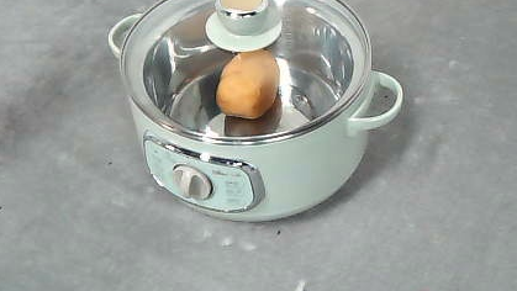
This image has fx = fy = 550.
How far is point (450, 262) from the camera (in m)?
0.55
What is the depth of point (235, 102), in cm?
56.4
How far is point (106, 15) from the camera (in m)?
0.78
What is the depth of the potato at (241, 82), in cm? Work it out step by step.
Real span ~ 6.0 cm
Edge pixels: (220, 79), (277, 88)
Span in the image = sqrt((277 - 220)**2 + (88 - 79)**2) = 58 px
Distance = focal length * real span / span in the image = 550 * 6.0 / 58 = 56.9 cm
